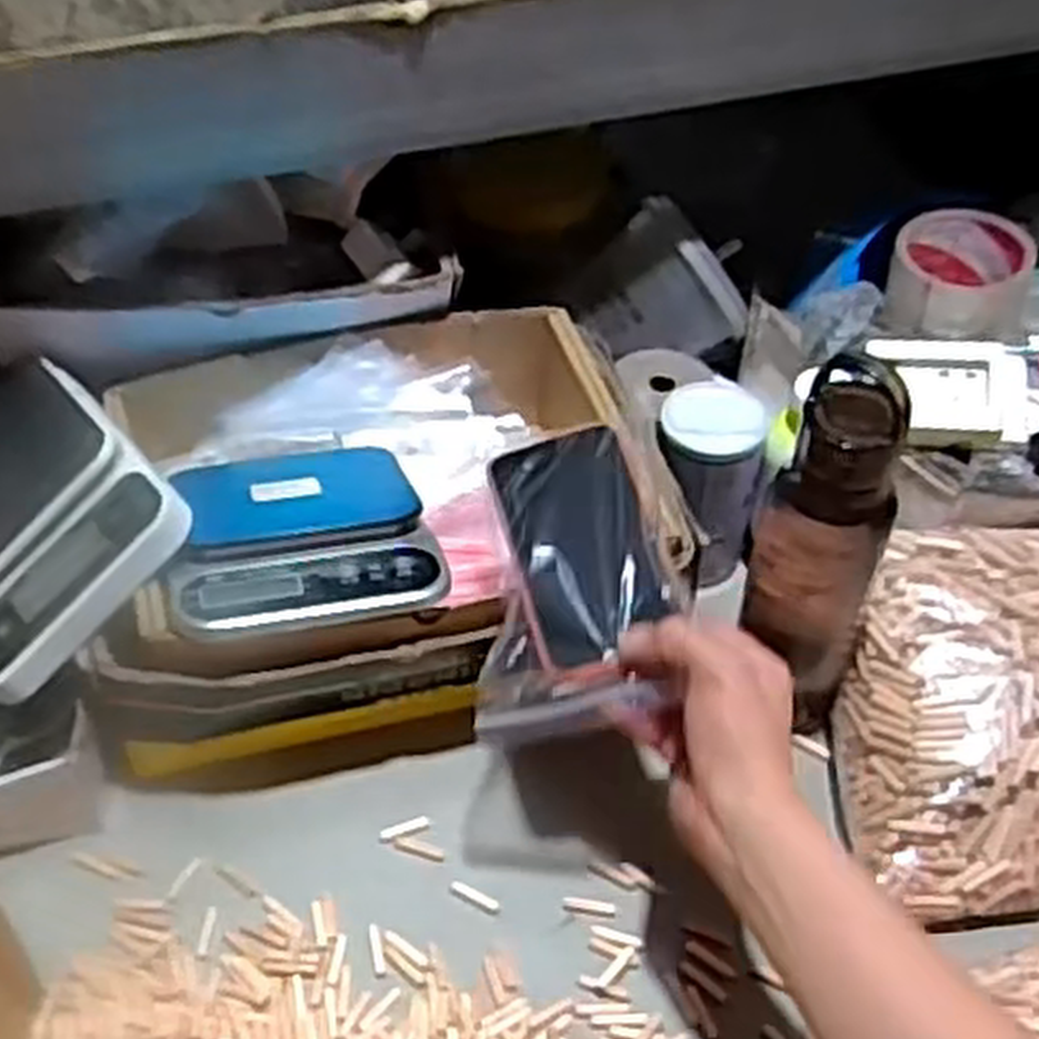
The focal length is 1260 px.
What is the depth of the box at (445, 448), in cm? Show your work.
Opposite edges: (564, 313), (125, 776)
True size ≈ 39.2 cm
Size in pixels = √((564 - 125)² + (776 - 313)²) = 638 px
Distance from the camera = focal length · true size / size in pixels = 1260 · 39.2 / 638 = 77.4 cm
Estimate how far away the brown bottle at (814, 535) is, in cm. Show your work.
Opposite edges: (901, 378), (797, 708)
True size ≈ 18.9 cm
Size in pixels = √((901 - 797)² + (708 - 378)²) = 346 px
Distance from the camera = focal length · true size / size in pixels = 1260 · 18.9 / 346 = 68.8 cm
